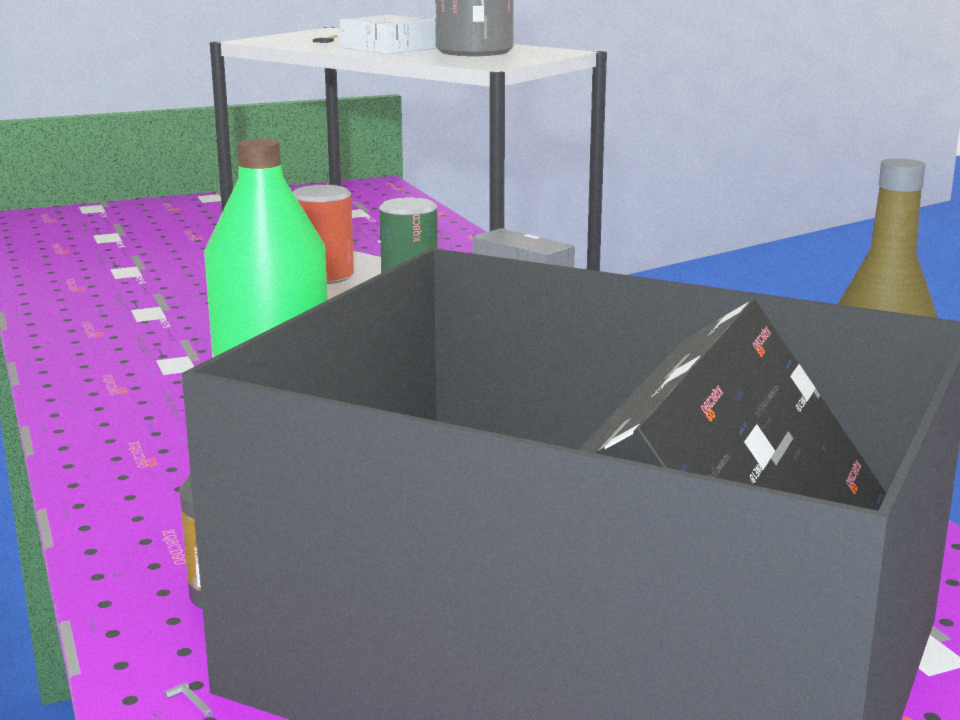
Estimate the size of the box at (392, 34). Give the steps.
Actual size ≈ 10.6 cm
Edge pixels: (340, 34), (434, 34)
Size in the image = 434 - 340 = 94 px
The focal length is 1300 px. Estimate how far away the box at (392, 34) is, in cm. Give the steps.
Distance from the camera = focal length * actual size / size in the image = 1300 * 10.6 / 94 = 146.6 cm
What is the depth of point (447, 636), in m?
0.725
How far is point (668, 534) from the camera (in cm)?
63.9
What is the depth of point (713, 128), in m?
4.843
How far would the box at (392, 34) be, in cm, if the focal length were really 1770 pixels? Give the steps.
Distance from the camera = focal length * actual size / size in the image = 1770 * 10.6 / 94 = 199.6 cm
